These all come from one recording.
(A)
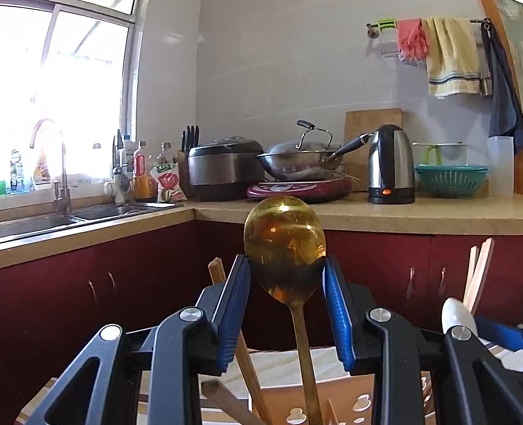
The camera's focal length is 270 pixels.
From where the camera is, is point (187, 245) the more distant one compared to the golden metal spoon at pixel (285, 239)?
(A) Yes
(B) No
(A)
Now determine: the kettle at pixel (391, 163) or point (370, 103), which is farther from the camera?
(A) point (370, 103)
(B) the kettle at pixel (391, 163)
(A)
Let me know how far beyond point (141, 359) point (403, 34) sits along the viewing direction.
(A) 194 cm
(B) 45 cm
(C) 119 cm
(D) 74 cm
(D)
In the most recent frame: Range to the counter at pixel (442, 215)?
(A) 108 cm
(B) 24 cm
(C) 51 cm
(C)
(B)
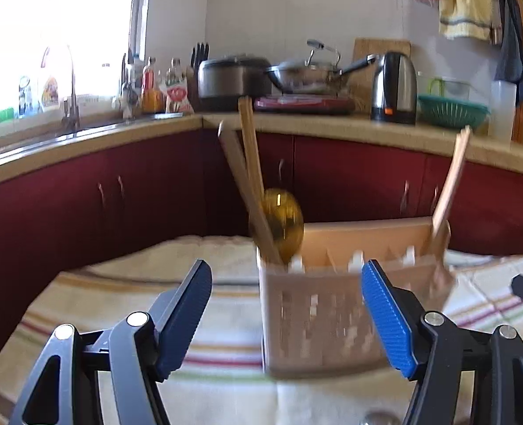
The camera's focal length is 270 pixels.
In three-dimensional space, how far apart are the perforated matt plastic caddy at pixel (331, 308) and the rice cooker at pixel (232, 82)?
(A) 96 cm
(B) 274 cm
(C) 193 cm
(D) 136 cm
(A)
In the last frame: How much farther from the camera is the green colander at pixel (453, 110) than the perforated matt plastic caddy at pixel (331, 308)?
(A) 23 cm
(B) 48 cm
(B)
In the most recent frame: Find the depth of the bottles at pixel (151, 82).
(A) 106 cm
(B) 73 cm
(A)
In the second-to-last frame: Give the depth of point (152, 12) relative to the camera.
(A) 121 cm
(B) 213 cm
(A)
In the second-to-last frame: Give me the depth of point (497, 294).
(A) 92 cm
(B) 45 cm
(B)
